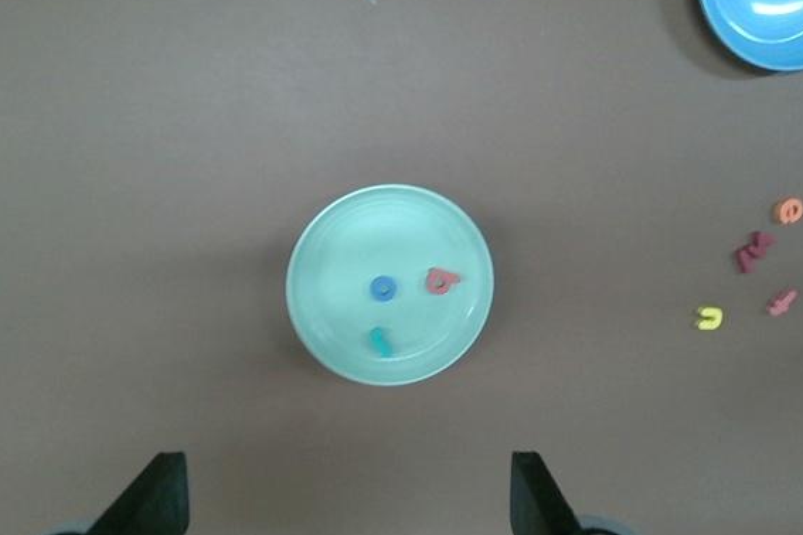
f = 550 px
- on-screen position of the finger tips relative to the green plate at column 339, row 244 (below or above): Below.
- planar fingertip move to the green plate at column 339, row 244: Left: 4 cm, up: 4 cm.
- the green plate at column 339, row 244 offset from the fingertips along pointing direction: 37 cm.
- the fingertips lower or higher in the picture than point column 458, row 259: Lower.
